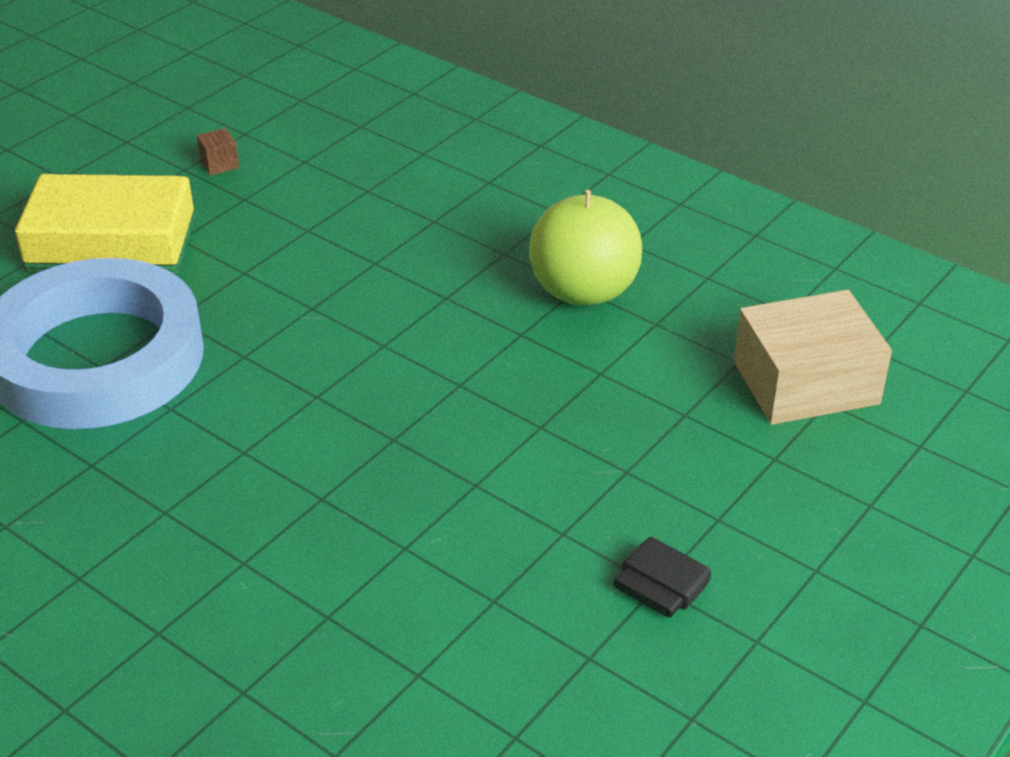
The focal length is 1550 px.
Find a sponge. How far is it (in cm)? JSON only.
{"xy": [106, 220], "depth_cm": 85.8}
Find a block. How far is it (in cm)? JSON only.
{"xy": [811, 356], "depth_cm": 76.2}
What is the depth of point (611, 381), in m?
0.80
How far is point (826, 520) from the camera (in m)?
0.73
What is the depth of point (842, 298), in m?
0.80
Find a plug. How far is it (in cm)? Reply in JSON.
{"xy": [662, 577], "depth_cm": 68.6}
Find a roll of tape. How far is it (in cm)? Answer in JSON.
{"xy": [107, 383], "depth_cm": 76.4}
